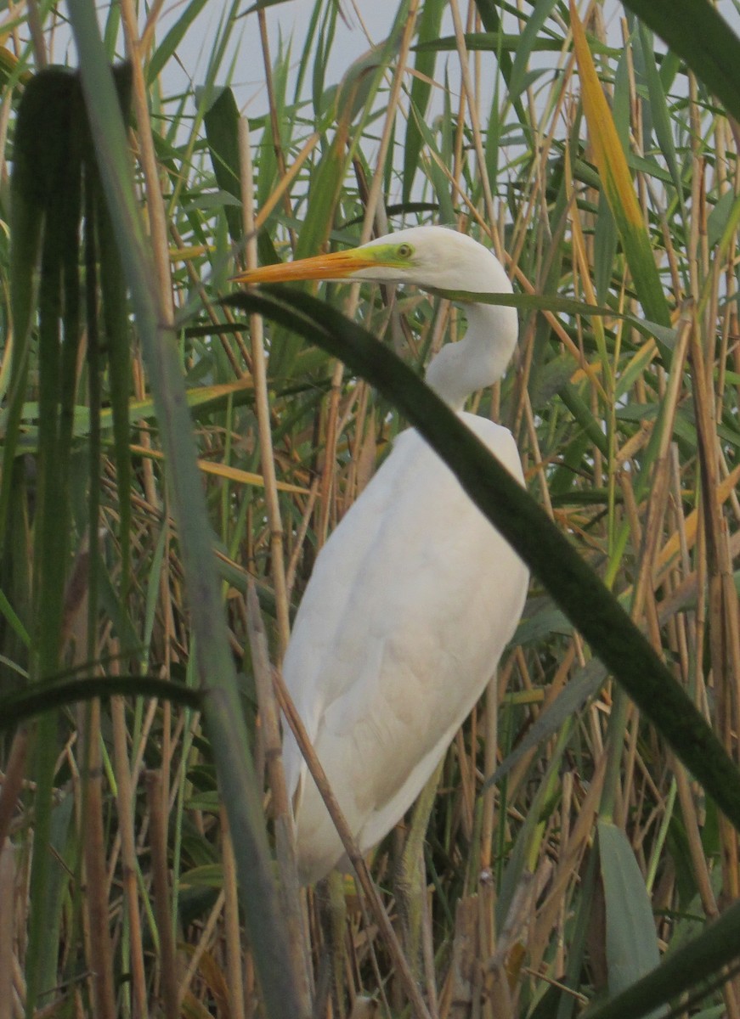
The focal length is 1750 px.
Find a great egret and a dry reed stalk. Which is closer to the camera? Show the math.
Great egret: at (403, 572), depth ≈ 151.5 cm
Dry reed stalk: at (264, 399), depth ≈ 114.0 cm
Compare the depths: 114.0 < 151.5
Answer: dry reed stalk
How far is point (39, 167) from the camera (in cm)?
74.6
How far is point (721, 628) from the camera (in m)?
1.187
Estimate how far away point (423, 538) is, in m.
1.541
